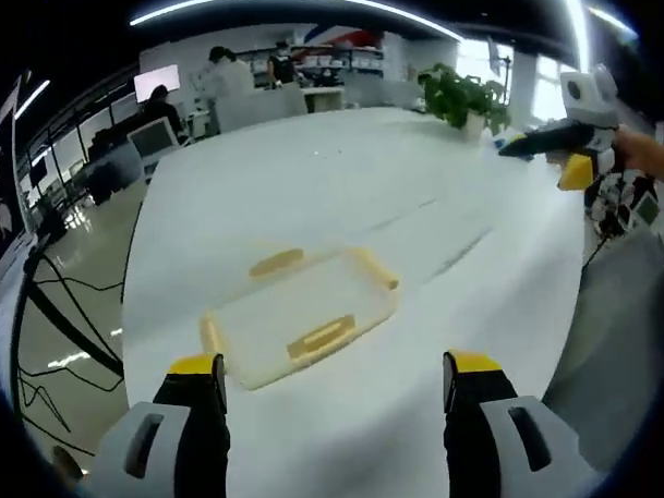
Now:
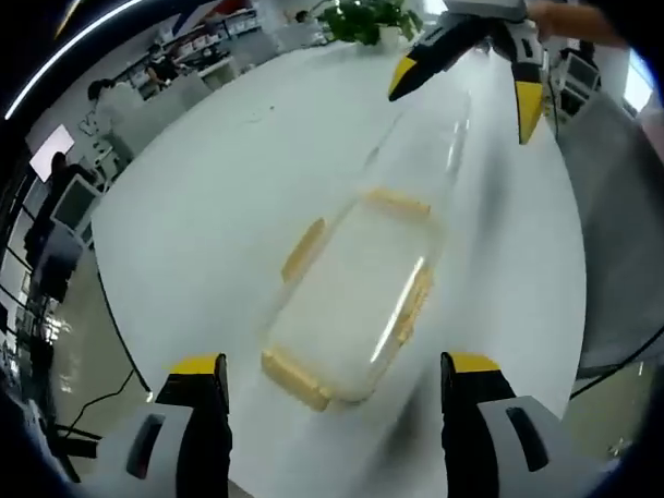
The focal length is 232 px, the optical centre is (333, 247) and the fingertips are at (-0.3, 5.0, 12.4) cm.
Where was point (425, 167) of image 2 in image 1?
[423, 249]
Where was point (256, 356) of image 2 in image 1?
[198, 316]
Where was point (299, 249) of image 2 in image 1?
[270, 261]
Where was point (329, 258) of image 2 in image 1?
[292, 282]
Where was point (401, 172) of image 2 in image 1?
[398, 245]
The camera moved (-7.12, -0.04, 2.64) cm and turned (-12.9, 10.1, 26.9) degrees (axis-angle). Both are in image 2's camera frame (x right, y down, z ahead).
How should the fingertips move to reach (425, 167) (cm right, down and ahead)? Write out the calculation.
In image 1: (423, 249)
Lens distortion: too large to triangulate
Estimated depth ≈ 25.1 cm
Right of the camera ≈ 11.0 cm
Down from the camera ≈ -9.6 cm
Offset = (right, down, depth) − fingertips = (11.0, -9.6, 25.1) − (-0.3, 5.0, 12.4) = (11.3, -14.6, 12.7) cm
Between the fingers? no
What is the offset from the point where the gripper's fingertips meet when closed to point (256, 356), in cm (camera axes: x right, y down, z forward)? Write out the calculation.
In image 1: (198, 316)
Lens distortion: too large to triangulate
Estimated depth ≈ 17.6 cm
Right of the camera ≈ -6.7 cm
Down from the camera ≈ 9.5 cm
Offset = (right, down, depth) − fingertips = (-6.7, 9.5, 17.6) − (-0.3, 5.0, 12.4) = (-6.4, 4.5, 5.2) cm
Between the fingers? no
